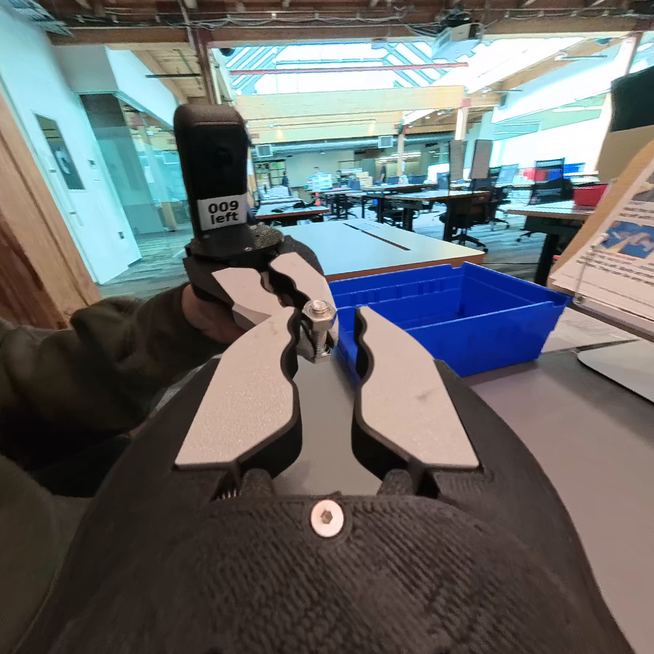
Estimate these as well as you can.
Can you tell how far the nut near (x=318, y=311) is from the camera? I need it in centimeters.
Around 13.4 cm.
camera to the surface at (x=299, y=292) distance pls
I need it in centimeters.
Maybe 17.5 cm.
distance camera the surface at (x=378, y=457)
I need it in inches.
It's roughly 2.8 in from the lens.
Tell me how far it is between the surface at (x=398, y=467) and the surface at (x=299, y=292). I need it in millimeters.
Best guess: 127 mm.
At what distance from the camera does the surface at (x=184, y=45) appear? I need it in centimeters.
Around 384.5 cm.
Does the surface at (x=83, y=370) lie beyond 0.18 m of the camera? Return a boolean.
true
